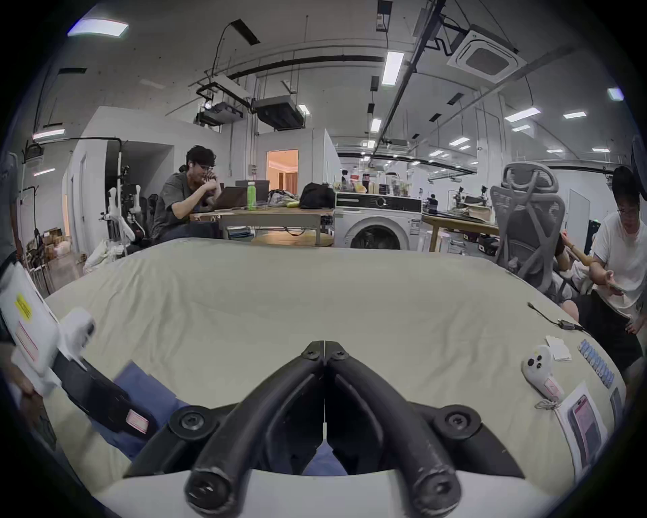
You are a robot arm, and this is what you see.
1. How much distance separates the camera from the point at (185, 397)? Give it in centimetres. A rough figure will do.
Roughly 17 centimetres.
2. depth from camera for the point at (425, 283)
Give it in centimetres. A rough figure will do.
Depth: 55 centimetres.
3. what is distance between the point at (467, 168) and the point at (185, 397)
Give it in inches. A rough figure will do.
Around 363 inches.
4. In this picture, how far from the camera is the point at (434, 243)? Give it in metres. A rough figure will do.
Approximately 1.21 metres.
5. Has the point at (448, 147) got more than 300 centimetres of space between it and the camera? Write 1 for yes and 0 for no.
1
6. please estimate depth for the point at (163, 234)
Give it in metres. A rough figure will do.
1.15 metres.
